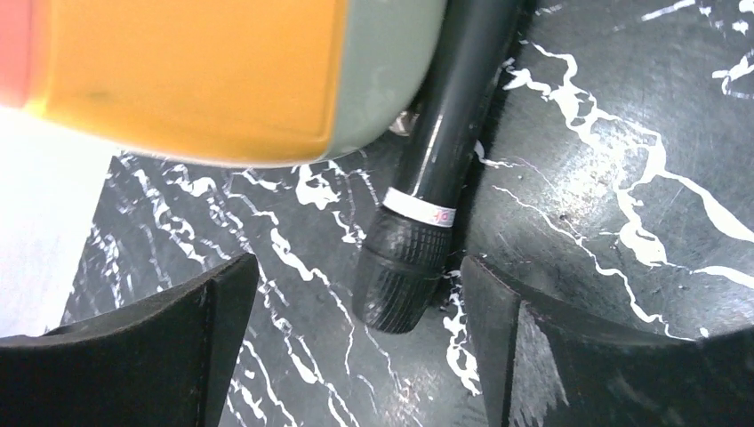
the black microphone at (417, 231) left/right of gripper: right
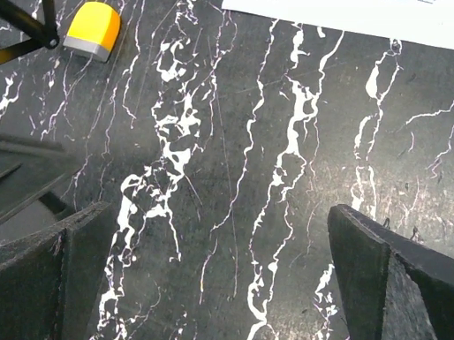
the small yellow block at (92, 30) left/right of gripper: left
